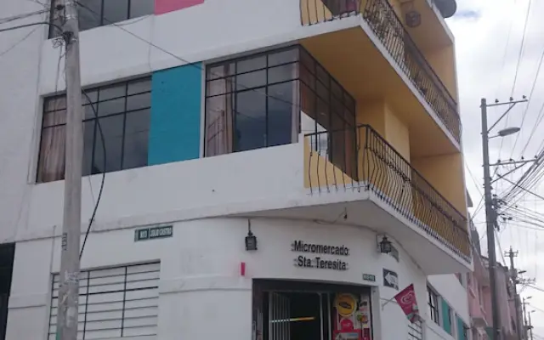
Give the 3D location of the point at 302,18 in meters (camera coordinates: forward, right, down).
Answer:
(13.03, 0.53, -2.66)

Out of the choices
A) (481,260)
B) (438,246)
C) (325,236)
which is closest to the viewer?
(325,236)

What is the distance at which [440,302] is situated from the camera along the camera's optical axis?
20.3 m

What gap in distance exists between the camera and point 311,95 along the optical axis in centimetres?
1341

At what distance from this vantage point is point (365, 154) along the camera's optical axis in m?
14.2

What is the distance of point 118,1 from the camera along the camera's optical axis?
15164mm

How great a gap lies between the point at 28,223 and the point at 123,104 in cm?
289

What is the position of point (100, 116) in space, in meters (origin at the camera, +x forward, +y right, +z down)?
(14.41, -3.32, -1.03)

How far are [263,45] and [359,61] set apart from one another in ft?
6.19

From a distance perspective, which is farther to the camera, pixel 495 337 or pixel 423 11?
pixel 495 337

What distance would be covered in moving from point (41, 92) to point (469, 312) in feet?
60.2

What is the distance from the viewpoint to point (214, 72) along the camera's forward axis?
537 inches

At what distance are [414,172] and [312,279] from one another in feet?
16.7

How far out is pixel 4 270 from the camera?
1538cm

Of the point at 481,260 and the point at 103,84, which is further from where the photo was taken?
the point at 481,260

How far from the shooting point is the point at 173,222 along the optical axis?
41.8 feet

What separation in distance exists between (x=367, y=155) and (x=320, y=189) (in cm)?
168

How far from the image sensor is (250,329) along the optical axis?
11945 mm

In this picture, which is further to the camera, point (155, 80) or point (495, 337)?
point (495, 337)

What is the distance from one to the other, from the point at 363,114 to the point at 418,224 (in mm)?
2640

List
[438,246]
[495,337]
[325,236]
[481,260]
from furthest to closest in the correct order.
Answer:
[481,260] → [495,337] → [438,246] → [325,236]

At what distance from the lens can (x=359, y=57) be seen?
1359cm

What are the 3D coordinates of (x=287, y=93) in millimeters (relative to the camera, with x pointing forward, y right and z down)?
(12977, 274, -1341)
